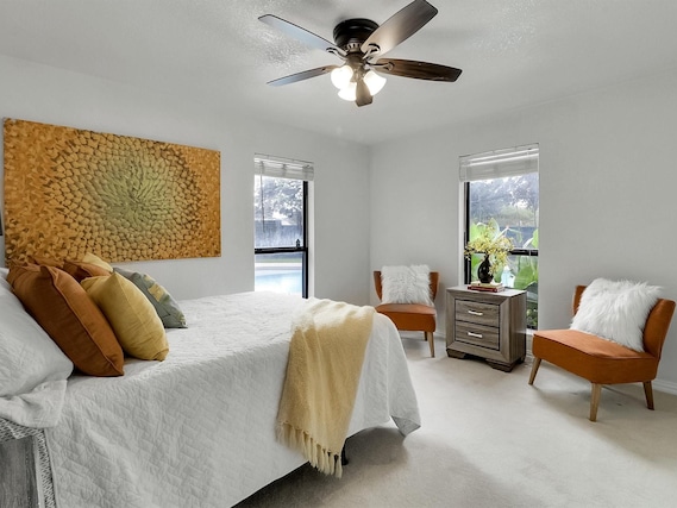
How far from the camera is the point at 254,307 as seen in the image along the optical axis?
2.74 m

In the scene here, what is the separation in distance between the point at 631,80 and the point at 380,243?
2.92 metres

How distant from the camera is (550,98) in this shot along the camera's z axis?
352 cm

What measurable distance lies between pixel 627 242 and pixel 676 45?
1.43m

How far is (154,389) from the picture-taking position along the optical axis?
1.42 m

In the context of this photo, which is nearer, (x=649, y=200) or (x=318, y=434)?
(x=318, y=434)

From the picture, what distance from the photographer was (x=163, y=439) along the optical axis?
141cm

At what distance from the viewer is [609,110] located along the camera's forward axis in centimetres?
329

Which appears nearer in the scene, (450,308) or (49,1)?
(49,1)

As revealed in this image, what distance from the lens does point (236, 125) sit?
380 centimetres

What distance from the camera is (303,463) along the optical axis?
6.20 ft

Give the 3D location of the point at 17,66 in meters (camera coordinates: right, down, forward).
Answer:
(-2.17, -1.27, 2.60)

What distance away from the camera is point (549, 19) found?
2198mm

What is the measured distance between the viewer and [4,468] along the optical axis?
991 millimetres

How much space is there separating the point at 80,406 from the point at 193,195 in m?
2.47

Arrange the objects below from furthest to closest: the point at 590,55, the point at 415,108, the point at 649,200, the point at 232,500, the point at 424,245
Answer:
the point at 424,245 > the point at 415,108 > the point at 649,200 > the point at 590,55 > the point at 232,500

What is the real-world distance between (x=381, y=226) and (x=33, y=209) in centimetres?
361

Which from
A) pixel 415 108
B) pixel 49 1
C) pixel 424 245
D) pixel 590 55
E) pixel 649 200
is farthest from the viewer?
pixel 424 245

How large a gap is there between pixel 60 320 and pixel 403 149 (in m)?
4.14

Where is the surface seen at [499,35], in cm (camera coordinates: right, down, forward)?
(96, -130, 235)

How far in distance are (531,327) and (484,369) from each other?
2.75 feet

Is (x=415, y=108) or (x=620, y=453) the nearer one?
(x=620, y=453)

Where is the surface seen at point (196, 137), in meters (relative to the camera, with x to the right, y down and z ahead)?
(-1.28, -1.05, 3.51)
